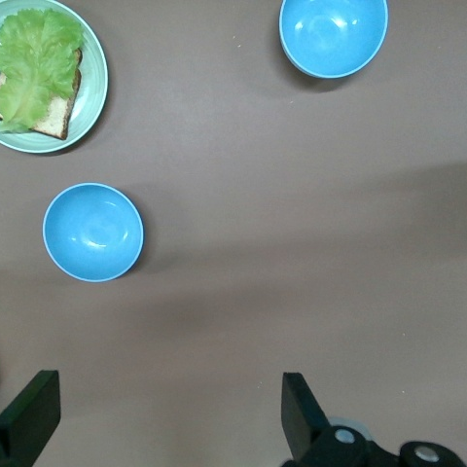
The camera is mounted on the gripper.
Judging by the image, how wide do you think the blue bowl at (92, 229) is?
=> 5.2 inches
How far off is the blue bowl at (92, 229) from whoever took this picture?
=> 21.5 inches
